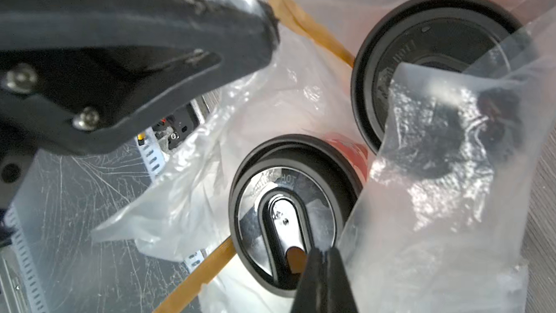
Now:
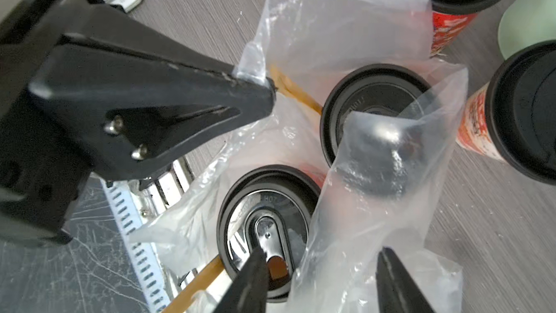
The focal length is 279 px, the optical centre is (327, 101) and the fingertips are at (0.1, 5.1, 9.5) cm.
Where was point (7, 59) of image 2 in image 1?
out of view
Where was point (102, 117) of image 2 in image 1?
out of view
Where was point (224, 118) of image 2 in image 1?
[201, 69]
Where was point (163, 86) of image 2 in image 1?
[71, 11]
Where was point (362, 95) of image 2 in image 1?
[413, 37]
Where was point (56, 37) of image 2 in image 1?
out of view
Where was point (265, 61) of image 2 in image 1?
out of view
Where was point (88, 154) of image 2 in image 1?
[6, 123]
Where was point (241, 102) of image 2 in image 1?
[217, 41]
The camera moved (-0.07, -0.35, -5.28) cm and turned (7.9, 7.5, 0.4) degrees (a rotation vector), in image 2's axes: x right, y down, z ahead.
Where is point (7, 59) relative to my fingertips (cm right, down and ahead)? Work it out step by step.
Same point in image 1: out of view, so can't triangulate
Depth by eye ≈ 9.6 cm
Right of the camera = (x - centre x) * depth / focal length = (7 - 327) * 9.6 / 279 = -11.0 cm
Down from the camera = (y - centre y) * depth / focal length = (59 - 101) * 9.6 / 279 = -1.4 cm
Offset = (right, down, depth) - fingertips = (-11.0, -1.4, 9.6) - (0.1, 5.1, 9.5) = (-11.1, -6.5, 0.1) cm
Would closing now pinch that exact spot? no
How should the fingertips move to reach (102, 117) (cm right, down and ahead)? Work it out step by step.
Same point in image 1: out of view, so can't triangulate
Depth by eye ≈ 10.6 cm
Right of the camera = (x - centre x) * depth / focal length = (102 - 327) * 10.6 / 279 = -8.5 cm
Down from the camera = (y - centre y) * depth / focal length = (117 - 101) * 10.6 / 279 = 0.6 cm
Offset = (right, down, depth) - fingertips = (-8.5, 0.6, 10.6) - (0.1, 5.1, 9.5) = (-8.6, -4.5, 1.1) cm
Would closing now pinch that exact spot? no
